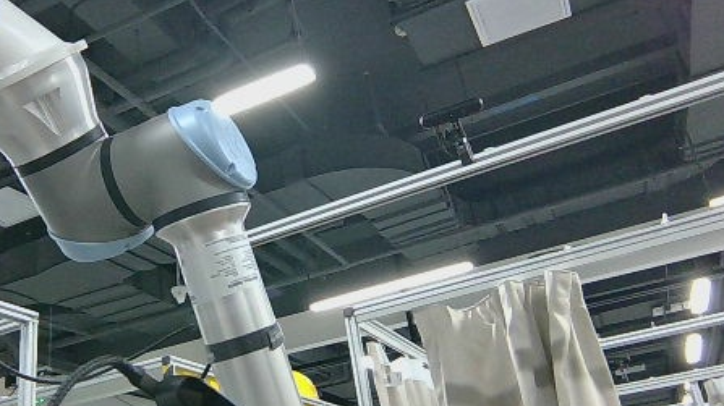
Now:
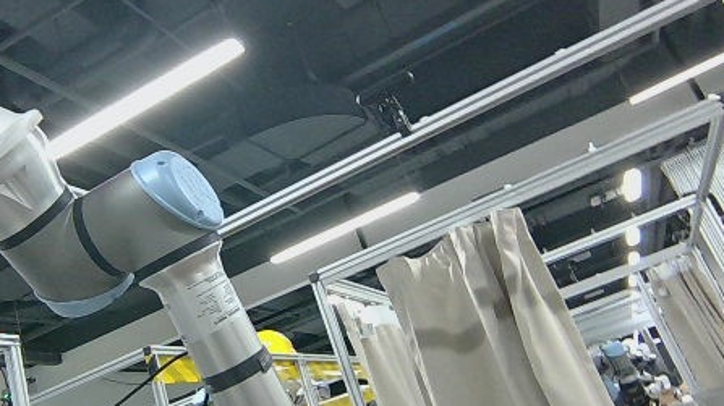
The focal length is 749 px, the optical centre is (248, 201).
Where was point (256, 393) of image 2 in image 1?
[260, 369]
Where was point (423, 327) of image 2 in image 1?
[455, 382]
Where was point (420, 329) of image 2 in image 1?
[452, 384]
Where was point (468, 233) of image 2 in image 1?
[518, 289]
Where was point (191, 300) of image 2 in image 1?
[208, 258]
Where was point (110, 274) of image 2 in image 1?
[131, 222]
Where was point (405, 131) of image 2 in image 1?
[466, 159]
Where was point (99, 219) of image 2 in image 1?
[126, 159]
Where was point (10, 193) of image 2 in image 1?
[39, 113]
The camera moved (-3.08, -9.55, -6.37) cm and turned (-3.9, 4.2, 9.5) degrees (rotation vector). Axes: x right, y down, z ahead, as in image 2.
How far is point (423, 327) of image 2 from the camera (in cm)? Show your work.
Same point in image 1: (455, 382)
Lens distortion: small
Corrected for the turn = (455, 382) rotated by (3.9, -4.2, -9.5) degrees = (417, 295)
Disparity in y = 295 - 327 = -32 px
Pixels from centre = 295 - 201 = 94 px
Depth = (focal length · move down - pixels from centre · move ahead) / disparity = (749 · (-9.55) - 94 · (-6.37)) / (-32) = (-7152.95 - (-598.78)) / (-32) = -6554.17 / (-32) = 204.8 cm
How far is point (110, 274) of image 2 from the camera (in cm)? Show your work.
Same point in image 1: (131, 222)
Lens distortion: small
Corrected for the turn = (131, 222) rotated by (3.9, -4.2, -9.5) degrees = (75, 195)
Disparity in y = 195 - 274 = -79 px
Pixels from centre = 195 - 201 = -6 px
Depth = (focal length · move down - pixels from centre · move ahead) / disparity = (749 · (-9.55) - (-6) · (-6.37)) / (-79) = (-7152.95 - 38.22) / (-79) = -7191.17 / (-79) = 91.0 cm
